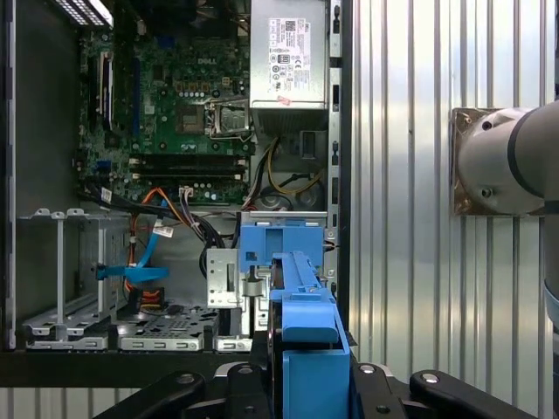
Q: how far away is the surface at (248, 57) from the camera in this shot
I need it in centimeters. Answer in JSON.
A: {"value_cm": 48.8}
Q: how far away is the surface at (497, 291) from the camera in this shot
I need it in centimeters. Answer in JSON.
A: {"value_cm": 52.0}
Q: how far away is the surface at (333, 219) from the camera in this shot
I need it in centimeters. Answer in JSON.
A: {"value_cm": 34.4}
Q: how far away is the surface at (67, 406) from the camera in this shot
I need it in centimeters. Answer in JSON.
A: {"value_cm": 51.5}
Q: how far away is the surface at (367, 339) from the camera in this shot
I need it in centimeters. Answer in JSON.
A: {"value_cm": 51.9}
Q: how far away is the surface at (554, 144) from the camera in this shot
I need it in centimeters. Answer in JSON.
A: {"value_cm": 36.0}
